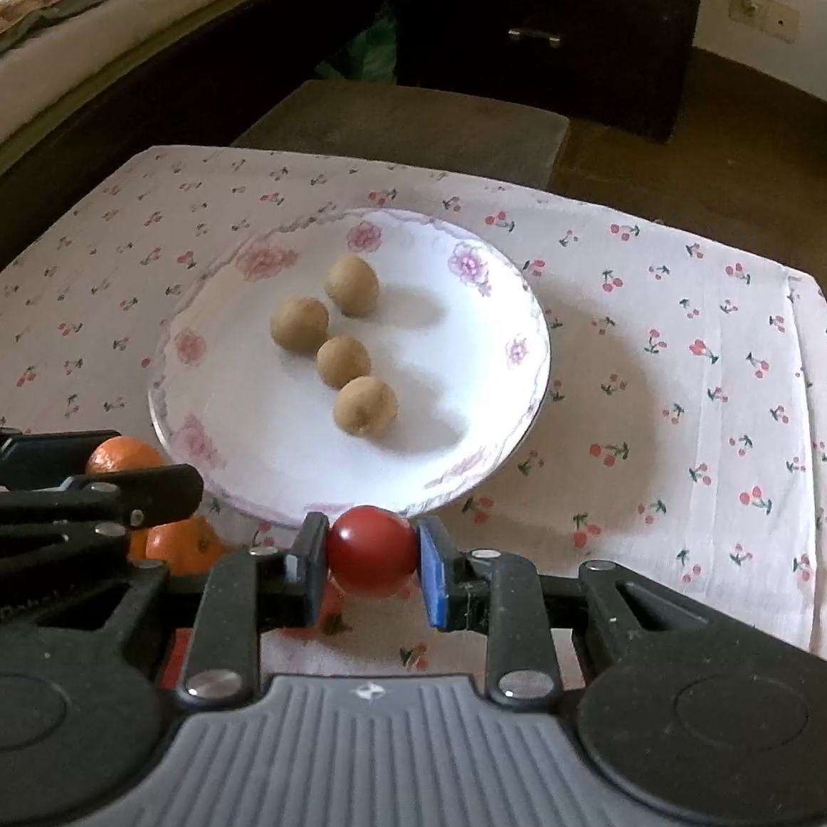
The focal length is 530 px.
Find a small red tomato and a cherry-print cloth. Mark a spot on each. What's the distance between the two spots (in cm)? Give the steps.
Small red tomato: at (372, 551), depth ~ 12.8 cm
Cherry-print cloth: at (685, 351), depth ~ 24.8 cm
Offset across the image ~ 18.1 cm
Depth offset = 24.8 - 12.8 = 12.0 cm
Straight-line distance = sqrt(offset across the image**2 + depth offset**2) = sqrt(18.1**2 + 12.0**2) = 21.7 cm
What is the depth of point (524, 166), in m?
0.36
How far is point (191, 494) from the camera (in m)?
0.17
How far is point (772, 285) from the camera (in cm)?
26.1
